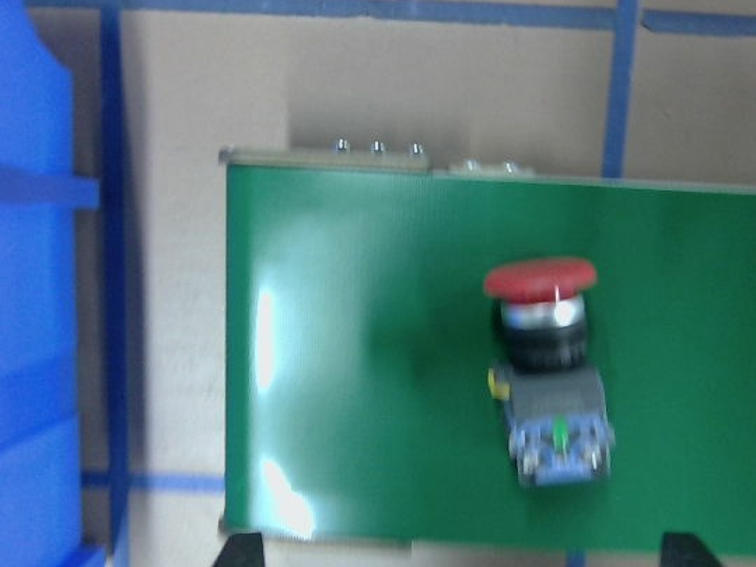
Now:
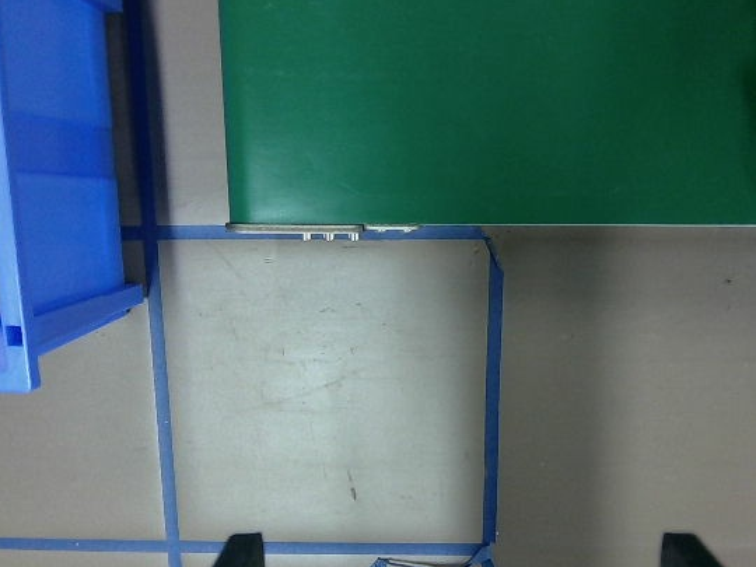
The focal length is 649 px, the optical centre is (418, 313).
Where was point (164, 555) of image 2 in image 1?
out of view
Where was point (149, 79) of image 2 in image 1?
[129, 289]
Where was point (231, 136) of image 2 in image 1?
[231, 414]
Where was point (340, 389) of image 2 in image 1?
out of view
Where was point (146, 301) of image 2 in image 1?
[109, 565]
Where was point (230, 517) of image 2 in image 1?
out of view
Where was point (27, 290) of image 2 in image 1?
out of view
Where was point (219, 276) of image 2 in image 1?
[206, 538]
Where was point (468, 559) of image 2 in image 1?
out of view
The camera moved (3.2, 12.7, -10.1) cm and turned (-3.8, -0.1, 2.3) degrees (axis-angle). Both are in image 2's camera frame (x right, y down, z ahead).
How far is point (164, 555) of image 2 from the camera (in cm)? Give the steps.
Match in image 1: out of view, so can't triangulate
Depth by eye ≈ 49.7 cm
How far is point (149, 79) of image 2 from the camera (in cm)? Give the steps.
Match in image 1: (129, 289)
Lens distortion: small
With the camera's turn undone = (129, 289) rotated by (3.8, 0.1, -2.3) degrees = (128, 257)
Disparity in y = 257 − 79 = 178 px
Pixels from centre = 257 − 313 = -56 px
Depth = (focal length × move down − pixels from centre × move ahead) ÷ disparity = (649 × 12.7 − (-56) × (-10.1)) ÷ 178 = (8242.3 − 565.6) ÷ 178 = 7676.7 ÷ 178 = 43.1 cm
